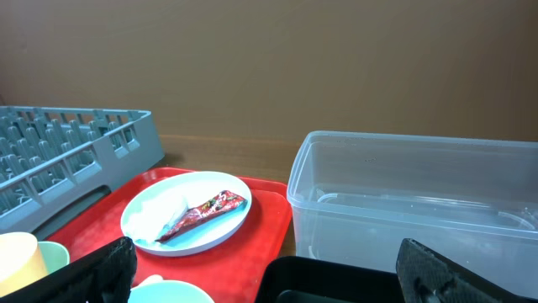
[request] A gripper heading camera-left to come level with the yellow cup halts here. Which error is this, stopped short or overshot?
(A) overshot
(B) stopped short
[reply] (B) stopped short
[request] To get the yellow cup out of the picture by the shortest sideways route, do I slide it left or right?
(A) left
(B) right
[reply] (A) left
